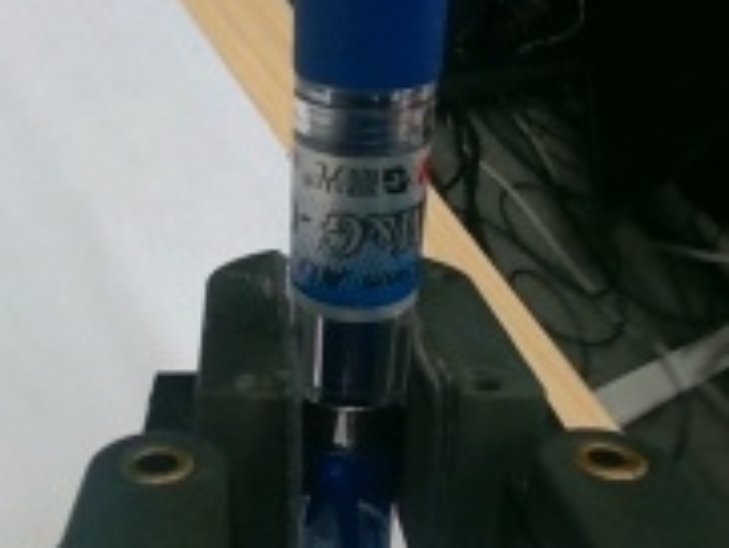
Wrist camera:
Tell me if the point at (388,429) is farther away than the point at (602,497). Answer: yes
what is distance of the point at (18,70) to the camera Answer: about 12.3 inches
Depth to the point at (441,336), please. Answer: about 3.5 inches
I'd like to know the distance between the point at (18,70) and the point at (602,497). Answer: about 11.8 inches
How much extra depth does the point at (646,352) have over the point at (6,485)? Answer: about 53.9 inches
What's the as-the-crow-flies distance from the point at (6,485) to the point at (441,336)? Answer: about 6.7 inches
